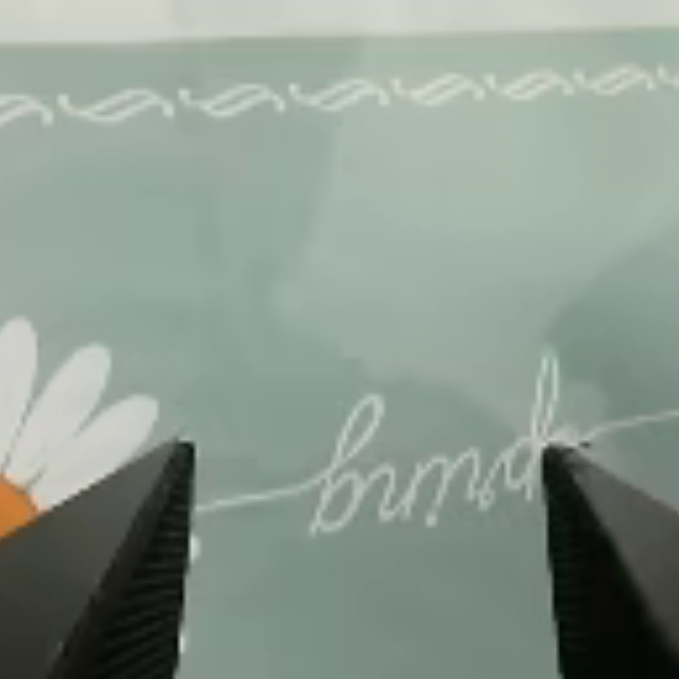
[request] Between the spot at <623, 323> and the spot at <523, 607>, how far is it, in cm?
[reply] about 10.0 cm
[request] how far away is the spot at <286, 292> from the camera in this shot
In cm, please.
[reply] about 37.1 cm
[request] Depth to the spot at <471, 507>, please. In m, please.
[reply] about 0.386 m
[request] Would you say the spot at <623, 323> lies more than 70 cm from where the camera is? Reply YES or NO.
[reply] NO
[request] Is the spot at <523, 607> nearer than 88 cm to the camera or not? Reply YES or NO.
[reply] YES
